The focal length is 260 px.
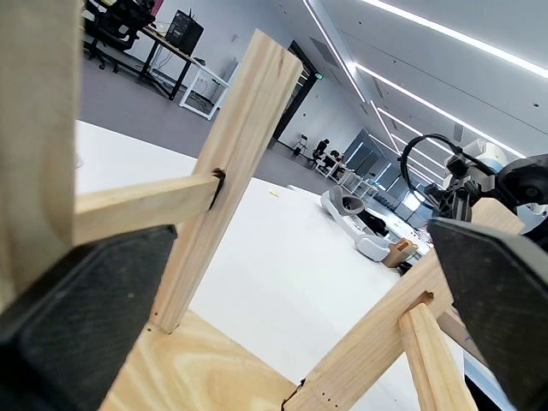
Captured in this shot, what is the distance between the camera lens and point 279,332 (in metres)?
0.321

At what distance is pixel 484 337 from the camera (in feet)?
0.234

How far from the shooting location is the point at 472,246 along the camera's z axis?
74 millimetres

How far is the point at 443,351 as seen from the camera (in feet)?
0.521

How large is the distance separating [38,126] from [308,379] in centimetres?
23.8

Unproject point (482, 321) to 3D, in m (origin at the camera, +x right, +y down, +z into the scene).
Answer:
(0.053, 0.029, 0.072)

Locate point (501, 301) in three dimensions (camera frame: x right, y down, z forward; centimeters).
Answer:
(5.3, 2.1, 6.5)

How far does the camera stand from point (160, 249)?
78 mm

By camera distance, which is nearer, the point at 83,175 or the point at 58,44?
the point at 58,44

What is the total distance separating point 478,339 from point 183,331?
21.9cm

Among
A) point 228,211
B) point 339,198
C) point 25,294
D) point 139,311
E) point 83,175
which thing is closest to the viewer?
point 25,294

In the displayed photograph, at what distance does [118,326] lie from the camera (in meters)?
0.063

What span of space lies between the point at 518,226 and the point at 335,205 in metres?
0.683

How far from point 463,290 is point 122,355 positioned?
97 mm

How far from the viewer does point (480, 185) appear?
9.88 inches

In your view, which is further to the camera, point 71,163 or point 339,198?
point 339,198

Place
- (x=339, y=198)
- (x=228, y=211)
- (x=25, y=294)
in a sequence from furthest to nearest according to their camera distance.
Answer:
1. (x=339, y=198)
2. (x=228, y=211)
3. (x=25, y=294)

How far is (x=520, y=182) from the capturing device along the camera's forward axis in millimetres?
228

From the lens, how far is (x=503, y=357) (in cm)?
6.4

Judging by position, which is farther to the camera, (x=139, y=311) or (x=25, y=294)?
(x=139, y=311)

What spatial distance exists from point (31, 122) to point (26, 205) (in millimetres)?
19

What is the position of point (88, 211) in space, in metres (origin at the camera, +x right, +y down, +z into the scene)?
(-0.070, -0.003, 0.090)
